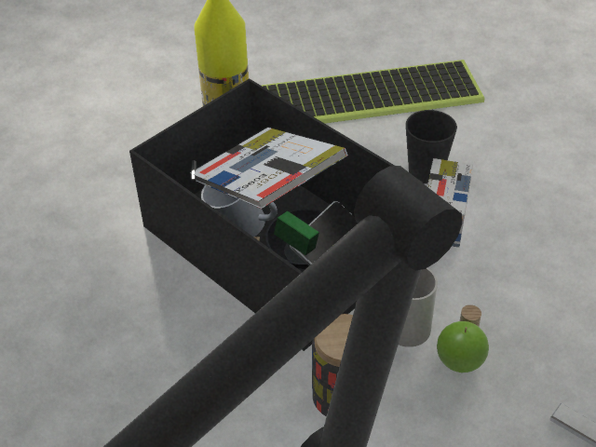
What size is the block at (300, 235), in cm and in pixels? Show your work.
Physical size ≈ 6.8 cm
Edges: (277, 220), (315, 245)
Apparent size = √((315 - 277)² + (245 - 220)²) = 45 px
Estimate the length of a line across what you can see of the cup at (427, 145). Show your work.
Physical size ≈ 7.7 cm
Edges: (406, 139), (449, 152)
Apparent size = √((449 - 406)² + (152 - 139)²) = 45 px
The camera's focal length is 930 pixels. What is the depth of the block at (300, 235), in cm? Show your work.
Distance from the camera = focal length · physical size / apparent size = 930 · 6.8 / 45 = 140.5 cm
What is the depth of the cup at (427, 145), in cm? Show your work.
Distance from the camera = focal length · physical size / apparent size = 930 · 7.7 / 45 = 159.1 cm
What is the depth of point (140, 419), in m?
0.79
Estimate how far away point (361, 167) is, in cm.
147.9
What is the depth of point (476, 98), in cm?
179.1
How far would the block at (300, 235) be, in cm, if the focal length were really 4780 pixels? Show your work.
Distance from the camera = focal length · physical size / apparent size = 4780 · 6.8 / 45 = 722.3 cm
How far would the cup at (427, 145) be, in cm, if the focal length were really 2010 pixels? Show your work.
Distance from the camera = focal length · physical size / apparent size = 2010 · 7.7 / 45 = 343.9 cm
